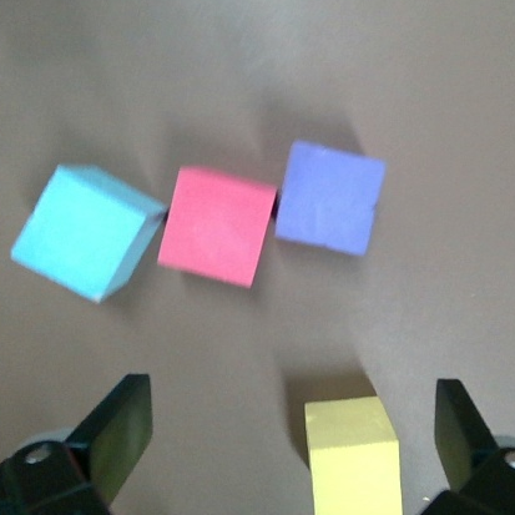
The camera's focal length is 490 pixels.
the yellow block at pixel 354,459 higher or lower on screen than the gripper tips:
lower
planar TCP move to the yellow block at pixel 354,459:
right: 0.030 meters, down: 0.105 meters
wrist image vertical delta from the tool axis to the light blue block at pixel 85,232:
up: 0.044 meters
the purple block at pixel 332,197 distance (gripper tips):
0.156 meters
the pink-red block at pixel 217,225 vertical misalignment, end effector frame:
up: 0.048 meters
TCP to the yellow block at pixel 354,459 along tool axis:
0.139 meters
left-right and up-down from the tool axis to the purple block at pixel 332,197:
right: 0.015 meters, up: 0.065 meters
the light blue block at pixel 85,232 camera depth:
0.288 meters
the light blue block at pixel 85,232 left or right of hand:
left
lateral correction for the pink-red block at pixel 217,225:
left
